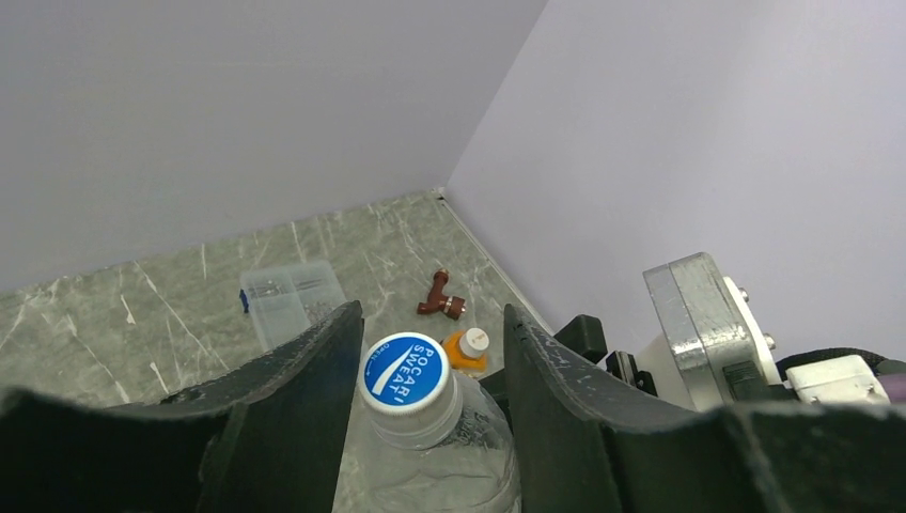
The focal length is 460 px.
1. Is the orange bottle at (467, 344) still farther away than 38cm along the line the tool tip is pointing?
no
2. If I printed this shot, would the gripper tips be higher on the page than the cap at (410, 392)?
yes
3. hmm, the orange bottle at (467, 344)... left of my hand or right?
right
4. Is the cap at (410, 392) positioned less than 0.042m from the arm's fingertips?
yes
